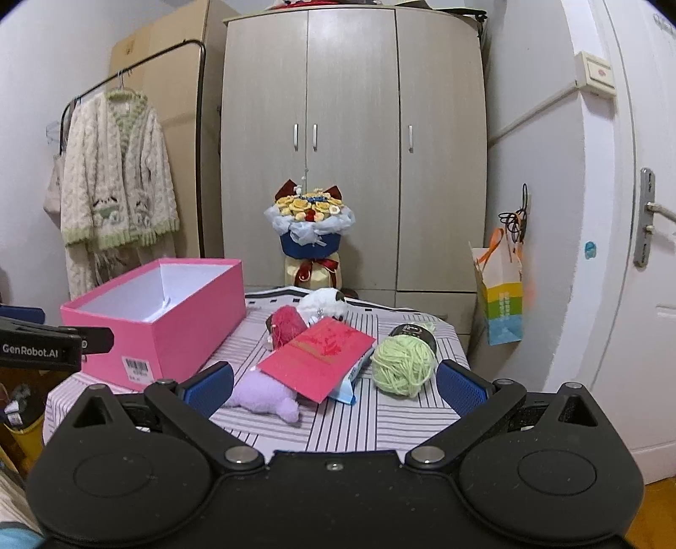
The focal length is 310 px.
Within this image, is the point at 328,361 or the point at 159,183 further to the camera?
the point at 159,183

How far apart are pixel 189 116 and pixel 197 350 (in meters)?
1.27

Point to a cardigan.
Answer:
[114, 178]

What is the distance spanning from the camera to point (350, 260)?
4.008ft

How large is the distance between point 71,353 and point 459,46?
4.689 ft

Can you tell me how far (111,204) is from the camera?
0.94 m

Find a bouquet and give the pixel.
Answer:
(308, 228)

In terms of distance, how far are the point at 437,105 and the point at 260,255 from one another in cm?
92.0

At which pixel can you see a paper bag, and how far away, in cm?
[500, 296], 74.8 cm

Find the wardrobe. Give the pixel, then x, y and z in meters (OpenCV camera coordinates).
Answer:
[354, 148], at (0.077, -0.540, 1.082)

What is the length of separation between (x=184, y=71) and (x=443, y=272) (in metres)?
1.51

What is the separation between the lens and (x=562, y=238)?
57.1 centimetres

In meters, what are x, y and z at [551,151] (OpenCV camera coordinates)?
(0.543, -0.355, 0.588)

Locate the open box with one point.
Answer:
(152,321)

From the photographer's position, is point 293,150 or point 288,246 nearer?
point 288,246

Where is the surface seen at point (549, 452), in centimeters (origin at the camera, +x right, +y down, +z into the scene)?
(4.3, 3.2, 4.6)

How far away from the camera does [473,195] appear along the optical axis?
1.09 meters

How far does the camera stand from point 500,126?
3.134 ft

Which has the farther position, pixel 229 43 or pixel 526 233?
pixel 229 43

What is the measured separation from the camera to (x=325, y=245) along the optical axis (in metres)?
0.97

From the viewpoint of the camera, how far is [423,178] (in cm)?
109.6

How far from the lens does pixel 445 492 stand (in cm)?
4.7

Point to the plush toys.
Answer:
(266, 396)
